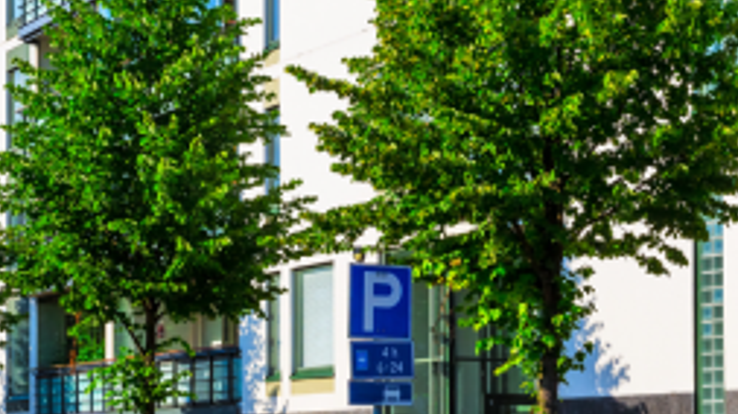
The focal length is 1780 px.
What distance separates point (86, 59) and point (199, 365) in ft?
36.5

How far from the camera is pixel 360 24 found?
2855 cm

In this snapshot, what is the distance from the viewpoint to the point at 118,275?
2288 cm

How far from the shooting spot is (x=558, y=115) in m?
15.7

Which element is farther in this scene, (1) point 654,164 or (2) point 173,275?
(2) point 173,275

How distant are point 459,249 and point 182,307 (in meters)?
7.47

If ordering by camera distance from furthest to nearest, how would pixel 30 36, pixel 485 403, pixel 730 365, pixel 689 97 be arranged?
1. pixel 30 36
2. pixel 485 403
3. pixel 730 365
4. pixel 689 97

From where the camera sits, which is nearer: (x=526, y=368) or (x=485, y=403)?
(x=526, y=368)

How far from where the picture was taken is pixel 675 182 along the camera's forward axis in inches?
637

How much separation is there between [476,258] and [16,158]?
8.47 m

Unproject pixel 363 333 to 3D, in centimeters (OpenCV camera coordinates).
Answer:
(-5, 97, 1363)

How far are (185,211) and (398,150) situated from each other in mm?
6430

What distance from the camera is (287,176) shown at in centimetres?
3086

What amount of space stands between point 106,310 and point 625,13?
9.66 m

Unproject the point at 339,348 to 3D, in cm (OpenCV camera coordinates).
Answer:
(-48, 227, 2874)

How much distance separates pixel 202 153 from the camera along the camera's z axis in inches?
862

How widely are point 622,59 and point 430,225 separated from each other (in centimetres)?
237

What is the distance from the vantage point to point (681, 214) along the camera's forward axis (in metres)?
16.5

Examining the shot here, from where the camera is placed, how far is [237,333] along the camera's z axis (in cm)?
3233

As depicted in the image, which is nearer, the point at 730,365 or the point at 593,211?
the point at 593,211

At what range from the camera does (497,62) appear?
15966 mm

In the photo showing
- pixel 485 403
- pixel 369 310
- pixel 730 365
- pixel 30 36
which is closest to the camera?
pixel 369 310

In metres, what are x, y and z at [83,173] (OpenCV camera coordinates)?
(-3.62, -0.42, 22.29)
